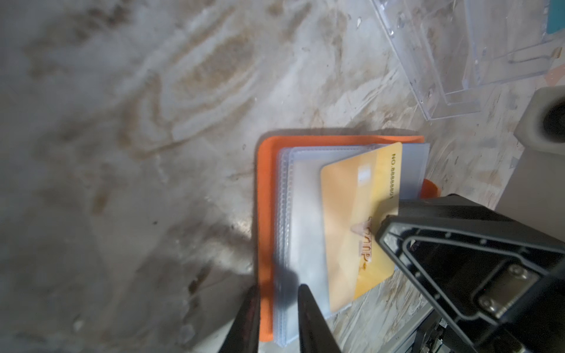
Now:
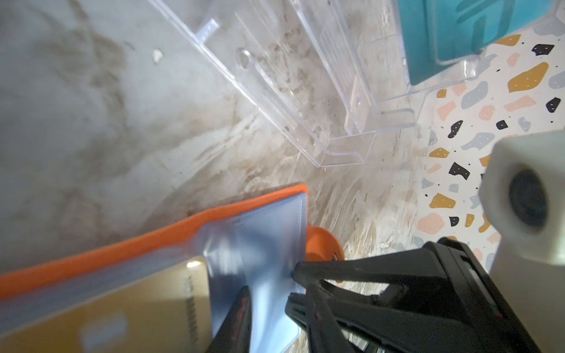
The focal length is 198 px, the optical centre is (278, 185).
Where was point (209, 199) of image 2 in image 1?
[364, 130]
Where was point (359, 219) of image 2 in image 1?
[447, 180]
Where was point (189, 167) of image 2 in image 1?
[359, 105]
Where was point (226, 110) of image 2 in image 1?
[382, 63]
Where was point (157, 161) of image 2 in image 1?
[347, 97]
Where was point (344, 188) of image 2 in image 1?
[441, 146]
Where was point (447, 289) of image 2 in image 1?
moved
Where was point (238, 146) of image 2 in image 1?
[384, 93]
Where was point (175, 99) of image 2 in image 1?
[361, 54]
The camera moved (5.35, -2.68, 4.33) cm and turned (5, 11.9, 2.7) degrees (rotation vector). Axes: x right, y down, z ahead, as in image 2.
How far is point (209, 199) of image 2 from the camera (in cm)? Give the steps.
Same point in image 1: (364, 130)
Lens distortion: small
Corrected for the turn = (364, 130) rotated by (-5, -11.9, -2.7) degrees = (315, 148)
Shift in x = 315 − 209 = 106 px
Pixels from centre = 315 − 278 = 37 px
Depth = (focal length × move right − pixels from centre × move ahead) / shift = (198 × 5.35 − 37 × 4.33) / 106 = (1059.3 − 160.21) / 106 = 899.09 / 106 = 8.5 cm
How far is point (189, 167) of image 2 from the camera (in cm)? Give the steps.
Same point in image 1: (359, 105)
Lens distortion: small
Corrected for the turn = (359, 105) rotated by (-5, -11.9, -2.7) degrees = (309, 126)
Shift in x = 309 − 189 = 120 px
Pixels from centre = 309 − 278 = 31 px
Depth = (focal length × move right − pixels from centre × move ahead) / shift = (198 × 5.35 − 31 × 4.33) / 120 = (1059.3 − 134.23) / 120 = 925.07 / 120 = 7.7 cm
